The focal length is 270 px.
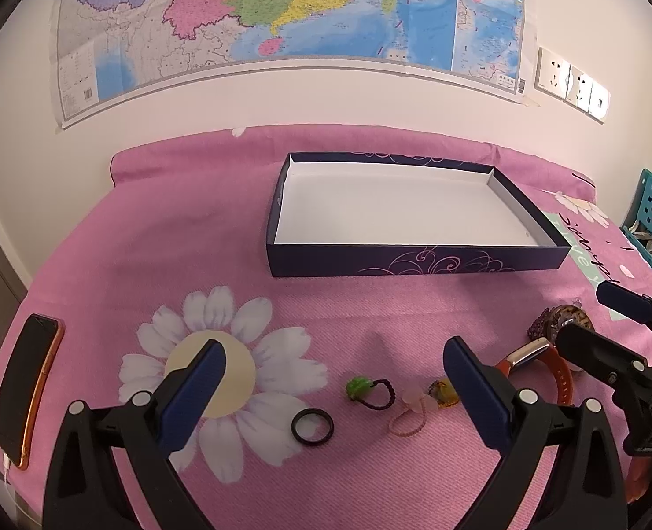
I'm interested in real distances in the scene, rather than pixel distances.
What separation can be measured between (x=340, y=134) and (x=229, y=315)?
12.67 inches

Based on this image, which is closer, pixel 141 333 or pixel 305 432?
pixel 305 432

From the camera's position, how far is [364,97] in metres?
0.356

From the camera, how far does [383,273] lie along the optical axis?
20.7 cm

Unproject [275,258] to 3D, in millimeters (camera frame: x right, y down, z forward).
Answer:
(-36, -5, 192)

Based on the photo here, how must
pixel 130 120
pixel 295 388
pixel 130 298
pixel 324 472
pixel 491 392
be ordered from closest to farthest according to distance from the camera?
pixel 491 392 < pixel 324 472 < pixel 295 388 < pixel 130 298 < pixel 130 120

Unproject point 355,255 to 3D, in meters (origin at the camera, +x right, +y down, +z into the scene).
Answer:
(0.021, -0.007, 0.193)

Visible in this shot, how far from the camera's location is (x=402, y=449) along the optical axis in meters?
0.115

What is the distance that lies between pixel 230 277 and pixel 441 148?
37.5cm

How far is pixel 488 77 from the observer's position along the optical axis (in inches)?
12.09

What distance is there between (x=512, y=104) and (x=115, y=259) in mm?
625

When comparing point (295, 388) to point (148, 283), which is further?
point (148, 283)

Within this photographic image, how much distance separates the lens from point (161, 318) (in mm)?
173

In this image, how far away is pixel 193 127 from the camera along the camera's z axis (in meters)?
0.378

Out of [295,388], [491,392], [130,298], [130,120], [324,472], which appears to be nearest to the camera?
[491,392]

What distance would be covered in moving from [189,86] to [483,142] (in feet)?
1.665

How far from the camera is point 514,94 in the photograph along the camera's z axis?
12.51 inches

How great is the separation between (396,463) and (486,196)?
1.105ft

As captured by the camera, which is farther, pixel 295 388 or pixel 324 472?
pixel 295 388

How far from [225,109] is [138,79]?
19.1cm

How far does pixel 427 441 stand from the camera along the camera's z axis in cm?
11.7

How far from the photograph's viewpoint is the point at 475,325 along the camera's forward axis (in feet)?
0.567

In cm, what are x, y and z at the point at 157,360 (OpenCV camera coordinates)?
(-11.3, 6.4, 14.8)
